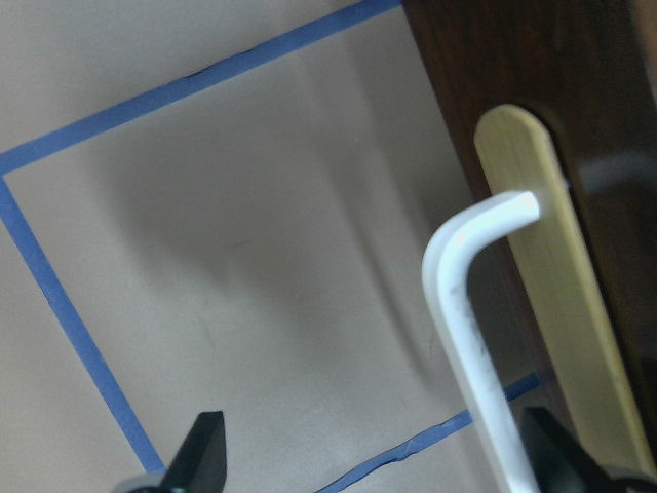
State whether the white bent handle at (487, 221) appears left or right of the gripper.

Right!

